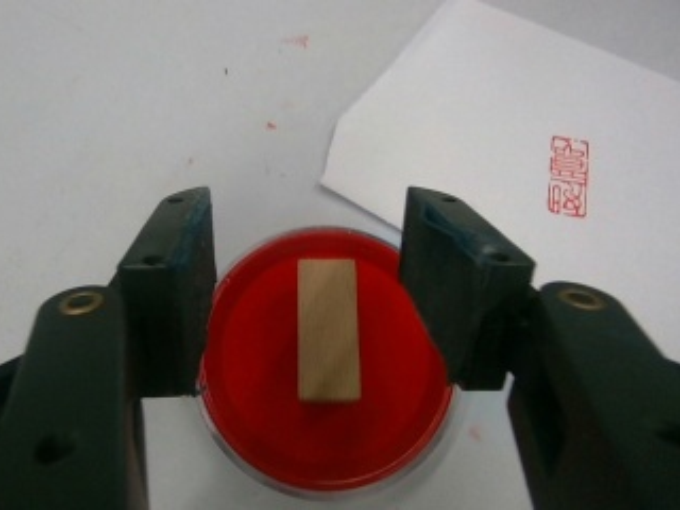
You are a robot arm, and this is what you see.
To fit around the small wooden block located at (326, 277), the fingers should spread fifteen millimetres.
Taking its longest dimension, the small wooden block located at (326, 277) measures about thirty-five millimetres.
In camera coordinates, the white paper sheet located at (496, 90) has a depth of one hundred seventy-eight millimetres.
